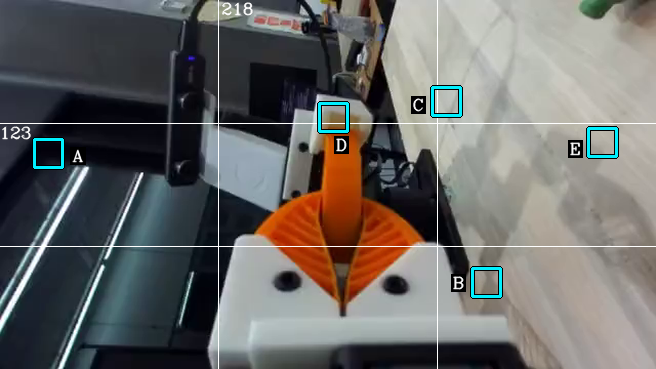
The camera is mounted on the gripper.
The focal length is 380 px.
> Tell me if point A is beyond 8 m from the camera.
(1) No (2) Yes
(1)
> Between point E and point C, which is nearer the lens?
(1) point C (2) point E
(2)
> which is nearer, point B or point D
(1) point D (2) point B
(1)
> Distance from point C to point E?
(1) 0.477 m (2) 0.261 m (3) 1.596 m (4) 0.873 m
(2)
